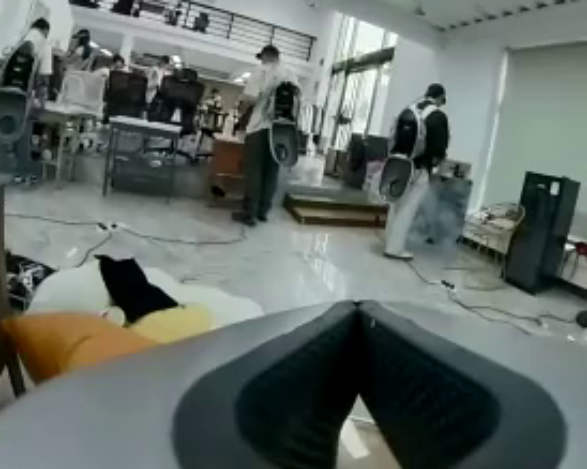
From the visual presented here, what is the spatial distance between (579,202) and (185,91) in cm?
441.7

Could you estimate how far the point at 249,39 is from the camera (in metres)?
4.967

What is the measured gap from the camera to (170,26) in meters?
5.144

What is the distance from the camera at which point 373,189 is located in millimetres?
4280

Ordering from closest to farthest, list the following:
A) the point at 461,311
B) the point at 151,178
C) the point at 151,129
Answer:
the point at 461,311 < the point at 151,129 < the point at 151,178

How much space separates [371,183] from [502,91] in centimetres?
213.3

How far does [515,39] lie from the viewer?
2665mm

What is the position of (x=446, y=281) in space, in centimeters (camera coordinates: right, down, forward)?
(123.3, 43.2, 253.5)

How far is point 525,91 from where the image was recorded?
284.2 centimetres

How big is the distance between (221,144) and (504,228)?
2999 millimetres

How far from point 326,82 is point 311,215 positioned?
304.5 cm

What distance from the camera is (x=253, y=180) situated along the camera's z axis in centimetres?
310.5

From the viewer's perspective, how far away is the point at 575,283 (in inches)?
93.40

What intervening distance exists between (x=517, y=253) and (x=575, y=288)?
2.426 feet

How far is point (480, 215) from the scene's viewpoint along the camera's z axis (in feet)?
11.259

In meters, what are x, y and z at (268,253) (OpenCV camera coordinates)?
(-0.193, 0.153, 2.627)

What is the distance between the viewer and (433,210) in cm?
350.9

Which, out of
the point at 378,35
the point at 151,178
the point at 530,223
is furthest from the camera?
the point at 378,35

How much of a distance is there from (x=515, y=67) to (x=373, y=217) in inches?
100.65

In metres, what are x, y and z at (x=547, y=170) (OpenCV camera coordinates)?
(2.661, -0.551, 2.750)

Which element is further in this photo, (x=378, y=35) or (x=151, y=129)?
(x=378, y=35)

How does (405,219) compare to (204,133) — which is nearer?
(405,219)

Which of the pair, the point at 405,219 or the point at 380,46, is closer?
the point at 405,219
